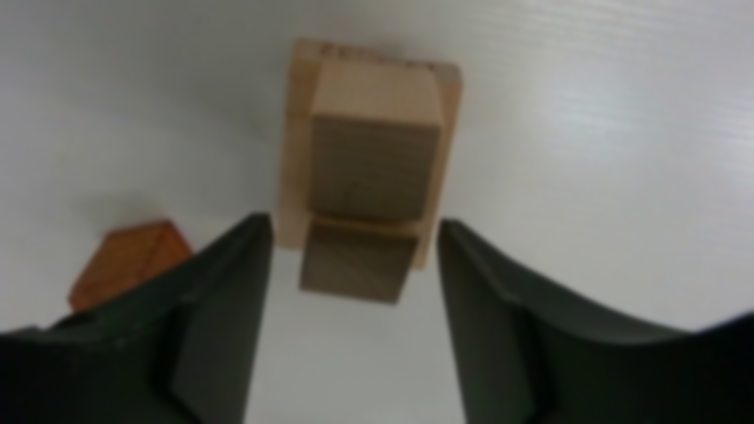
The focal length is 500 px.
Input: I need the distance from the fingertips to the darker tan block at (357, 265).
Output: 2.3 centimetres
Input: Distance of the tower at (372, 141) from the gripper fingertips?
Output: 4.5 centimetres
